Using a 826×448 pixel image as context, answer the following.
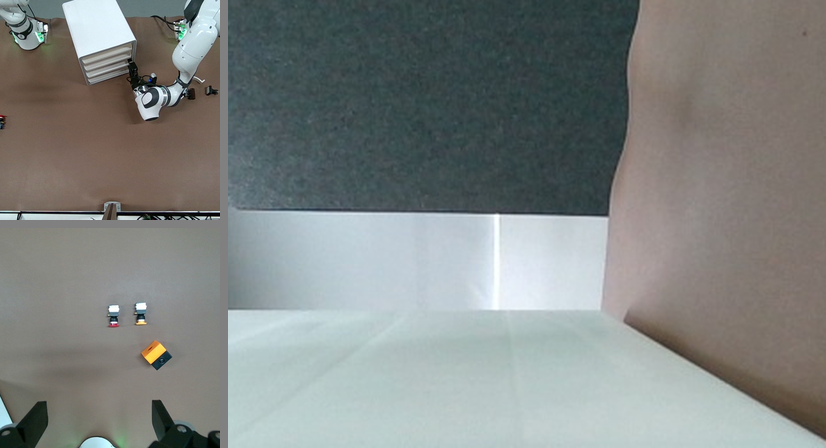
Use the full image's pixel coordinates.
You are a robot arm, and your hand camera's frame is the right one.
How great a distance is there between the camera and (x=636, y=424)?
16.4 cm

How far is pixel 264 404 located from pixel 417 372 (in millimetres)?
62

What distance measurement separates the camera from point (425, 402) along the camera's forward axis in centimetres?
18.9

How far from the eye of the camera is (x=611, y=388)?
0.678ft

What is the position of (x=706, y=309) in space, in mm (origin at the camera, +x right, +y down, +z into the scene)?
(78, 37, 297)

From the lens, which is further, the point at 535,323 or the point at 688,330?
the point at 535,323

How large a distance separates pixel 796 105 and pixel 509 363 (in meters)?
0.132

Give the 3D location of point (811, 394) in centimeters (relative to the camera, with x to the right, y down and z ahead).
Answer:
(8.3, 5.0, 19.6)

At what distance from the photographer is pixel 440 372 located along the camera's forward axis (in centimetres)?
23.5

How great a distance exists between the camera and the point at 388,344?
0.311m

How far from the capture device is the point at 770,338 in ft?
0.748

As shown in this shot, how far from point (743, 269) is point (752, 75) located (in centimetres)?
7.2

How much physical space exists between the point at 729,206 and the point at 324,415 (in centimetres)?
17.8

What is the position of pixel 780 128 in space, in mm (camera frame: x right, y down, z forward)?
(84, -31, 230)

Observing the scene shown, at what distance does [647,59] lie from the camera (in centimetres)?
44.1

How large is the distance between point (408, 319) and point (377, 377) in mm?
202

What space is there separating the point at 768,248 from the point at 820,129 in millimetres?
49

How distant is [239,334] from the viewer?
344 millimetres

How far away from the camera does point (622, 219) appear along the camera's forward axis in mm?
508
